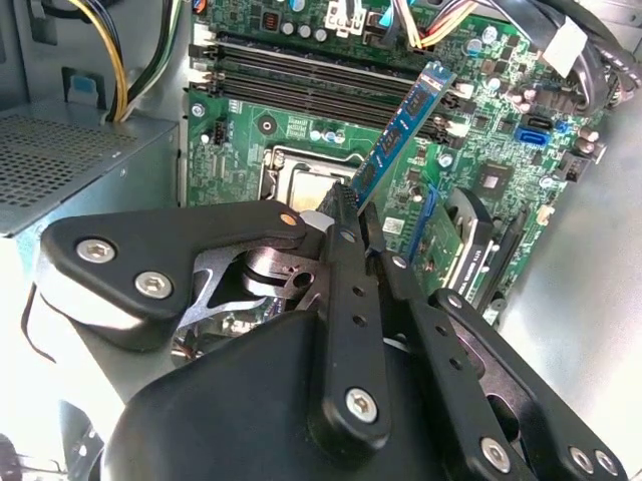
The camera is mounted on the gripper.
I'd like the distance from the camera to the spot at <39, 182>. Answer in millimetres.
163
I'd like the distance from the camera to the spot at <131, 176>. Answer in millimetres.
208
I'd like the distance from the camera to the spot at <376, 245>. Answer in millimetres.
136
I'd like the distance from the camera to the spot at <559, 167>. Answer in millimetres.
246
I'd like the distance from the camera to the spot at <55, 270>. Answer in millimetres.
67
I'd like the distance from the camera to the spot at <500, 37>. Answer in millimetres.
215
